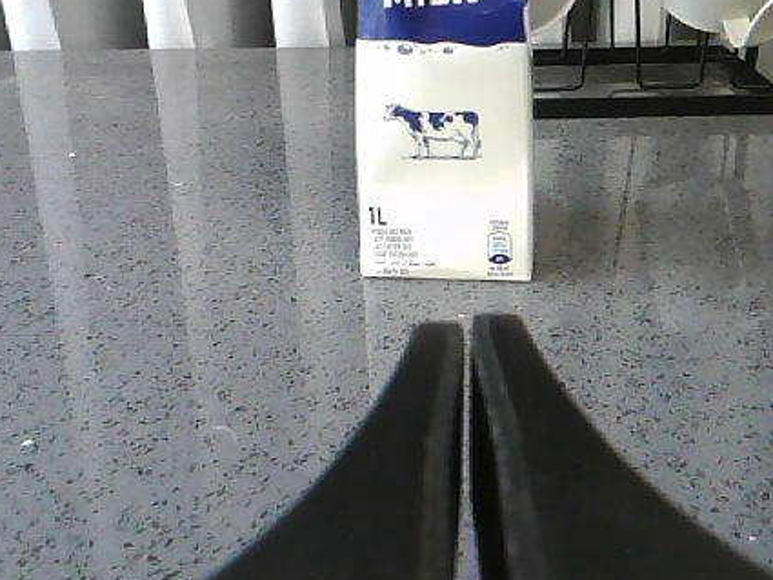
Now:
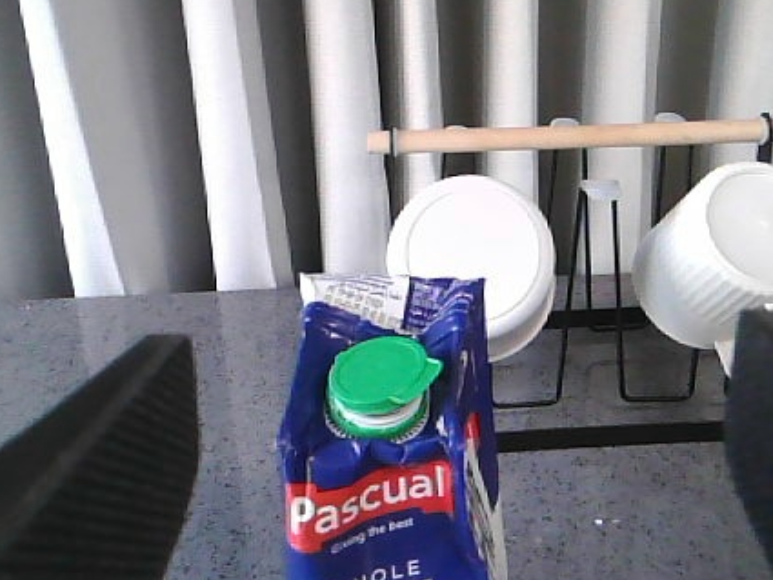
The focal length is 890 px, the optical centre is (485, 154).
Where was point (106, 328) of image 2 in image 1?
[180, 63]
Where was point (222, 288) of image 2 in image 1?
[281, 45]
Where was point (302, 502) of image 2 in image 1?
out of view
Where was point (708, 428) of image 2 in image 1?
[716, 99]
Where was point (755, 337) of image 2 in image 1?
on the gripper
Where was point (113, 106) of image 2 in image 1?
out of view
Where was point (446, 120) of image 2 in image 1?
out of view
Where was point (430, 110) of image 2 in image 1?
out of view
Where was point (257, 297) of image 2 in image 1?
[312, 50]
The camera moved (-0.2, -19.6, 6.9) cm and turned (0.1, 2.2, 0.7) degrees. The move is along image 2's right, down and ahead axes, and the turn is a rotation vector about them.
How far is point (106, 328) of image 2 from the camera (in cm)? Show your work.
In image 1: (180, 63)
Lens distortion: small
With the camera's turn undone = (180, 63) rotated by (-0.1, -2.2, -0.7) degrees = (140, 67)
Parallax in y = 67 - 328 = -261 px
Pixels from centre = 67 - 154 = -87 px
Depth = (focal length * move down - pixels from centre * move ahead) / parallax = (890 * (-19.6) - (-87) * 6.9) / (-261) = (-17444 - (-600.3)) / (-261) = -16843.7 / (-261) = 64.5 cm
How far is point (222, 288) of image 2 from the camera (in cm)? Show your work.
In image 1: (281, 45)
Lens distortion: small
With the camera's turn undone = (281, 45) rotated by (-0.1, -2.2, -0.7) degrees = (243, 48)
Parallax in y = 48 - 288 = -240 px
Pixels from centre = 48 - 154 = -106 px
Depth = (focal length * move down - pixels from centre * move ahead) / parallax = (890 * (-19.6) - (-106) * 6.9) / (-240) = (-17444 - (-731.4)) / (-240) = -16712.6 / (-240) = 69.6 cm
